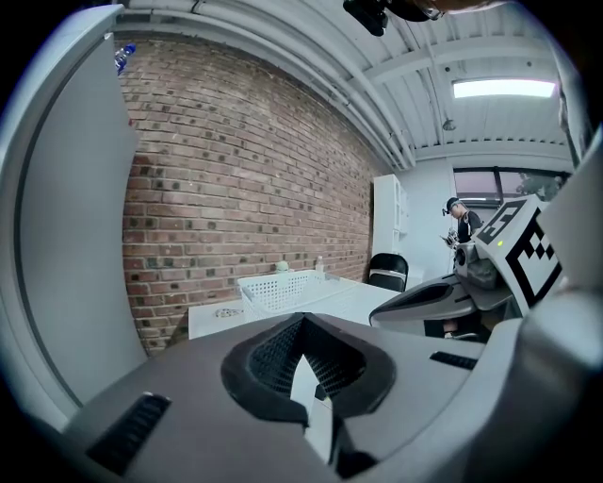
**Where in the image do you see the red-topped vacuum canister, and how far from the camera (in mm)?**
No red-topped vacuum canister in view, so I can't say.

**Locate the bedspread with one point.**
I don't see any bedspread in this image.

